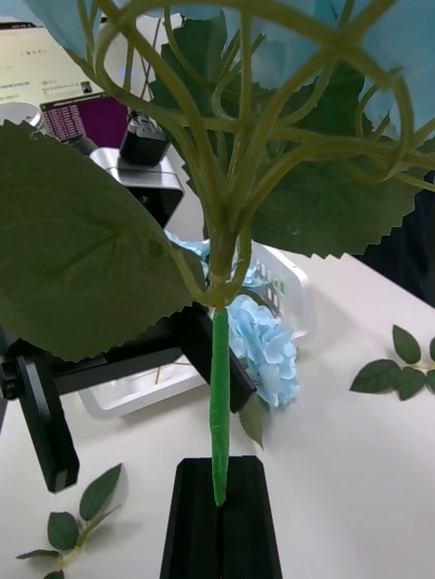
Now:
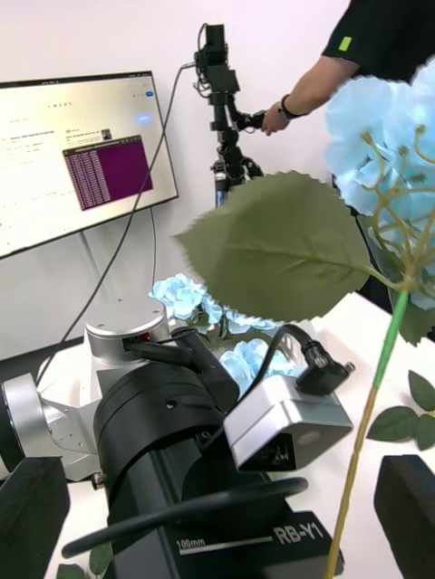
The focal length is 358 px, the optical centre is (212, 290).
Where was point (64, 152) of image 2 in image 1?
[42, 106]
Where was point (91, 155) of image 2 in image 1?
[72, 109]
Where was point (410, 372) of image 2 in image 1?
[395, 326]
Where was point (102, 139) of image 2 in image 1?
[82, 93]
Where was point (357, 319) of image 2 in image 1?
[344, 277]
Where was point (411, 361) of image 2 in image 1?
[396, 317]
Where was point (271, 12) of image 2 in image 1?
out of view
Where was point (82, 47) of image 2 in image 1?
out of view
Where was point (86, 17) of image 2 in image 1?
out of view
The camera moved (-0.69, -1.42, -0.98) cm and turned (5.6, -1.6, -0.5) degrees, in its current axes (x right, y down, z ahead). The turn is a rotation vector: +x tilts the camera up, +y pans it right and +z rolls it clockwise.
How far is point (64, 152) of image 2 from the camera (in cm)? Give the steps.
In image 1: (42, 106)
Lens distortion: small
With the camera's turn undone = (42, 106) rotated by (-5.6, 1.6, 0.5) degrees = (62, 149)
Parallax in y = 149 - 152 = -3 px, too small to triangulate
Depth by eye ≈ 152.2 cm
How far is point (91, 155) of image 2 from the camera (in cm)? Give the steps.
In image 1: (72, 109)
Lens distortion: small
With the camera's turn undone = (72, 109) rotated by (-5.6, 1.6, 0.5) degrees = (90, 151)
Parallax in y = 151 - 155 = -4 px, too small to triangulate
Depth by eye ≈ 159.7 cm
